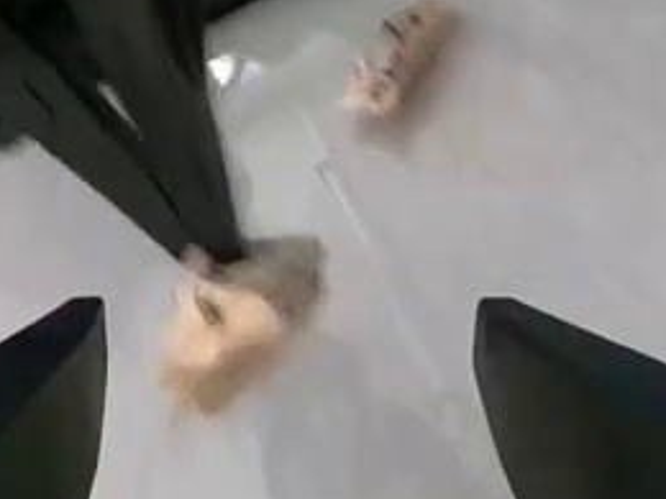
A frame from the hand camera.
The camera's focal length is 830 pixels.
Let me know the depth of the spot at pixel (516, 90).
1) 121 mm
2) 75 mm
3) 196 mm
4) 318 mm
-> 4)
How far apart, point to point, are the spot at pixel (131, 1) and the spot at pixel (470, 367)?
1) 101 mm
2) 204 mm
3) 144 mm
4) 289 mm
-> 3)
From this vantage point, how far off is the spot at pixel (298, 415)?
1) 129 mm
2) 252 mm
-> 2)
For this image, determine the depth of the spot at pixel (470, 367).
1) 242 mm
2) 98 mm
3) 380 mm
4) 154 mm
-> 1)
